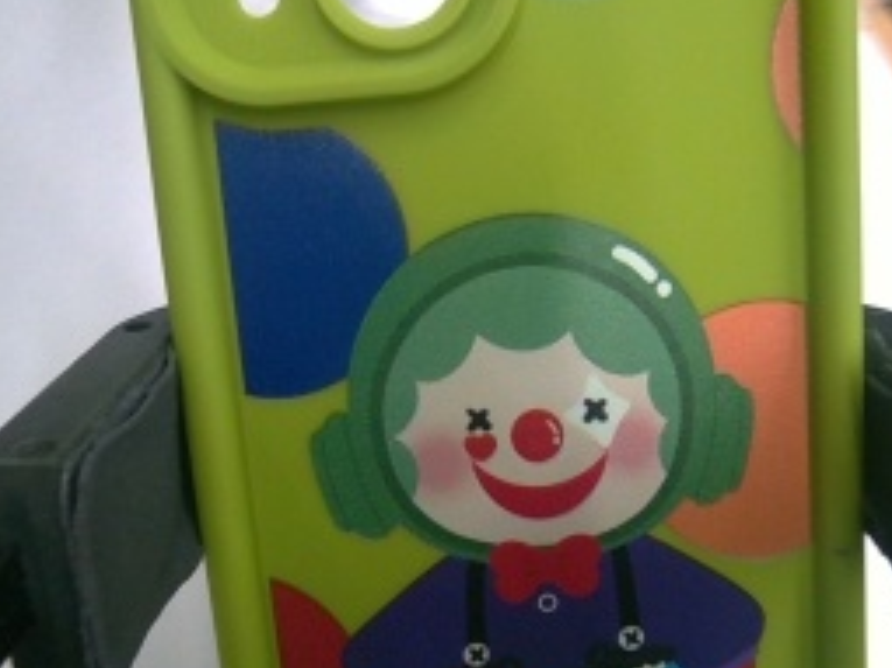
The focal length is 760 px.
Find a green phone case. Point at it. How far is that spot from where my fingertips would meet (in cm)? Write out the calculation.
Where the fingertips would meet: at (506, 337), depth ≈ 11.2 cm
Green phone case: at (501, 152), depth ≈ 7.7 cm
Ahead = object depth - fingertip depth = 7.7 - 11.2 = -3.5 cm
Right of the fingertips ≈ -0.3 cm
Down from the fingertips ≈ -2.1 cm
Distance = √(ahead² + right² + down²) = √((-3.5)² + (-0.3)² + (-2.1)²) = 4.1 cm
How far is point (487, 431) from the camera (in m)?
0.081
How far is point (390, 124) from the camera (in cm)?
7.7
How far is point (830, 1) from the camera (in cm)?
7.5
